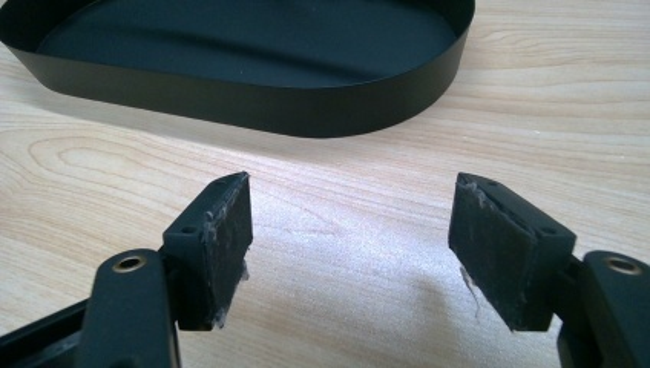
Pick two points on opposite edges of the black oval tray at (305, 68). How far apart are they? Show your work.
Actual size ~ 23.8 cm
Edge pixels: (28, 69), (456, 69)
Apparent size = 456 - 28 = 428 px
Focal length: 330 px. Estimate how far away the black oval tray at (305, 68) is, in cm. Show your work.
Depth = focal length * actual size / apparent size = 330 * 23.8 / 428 = 18.4 cm
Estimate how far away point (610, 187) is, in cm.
13.2
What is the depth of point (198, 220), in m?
0.07
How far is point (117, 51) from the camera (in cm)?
22.6
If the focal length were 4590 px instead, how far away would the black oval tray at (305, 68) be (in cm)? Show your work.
Depth = focal length * actual size / apparent size = 4590 * 23.8 / 428 = 255.2 cm
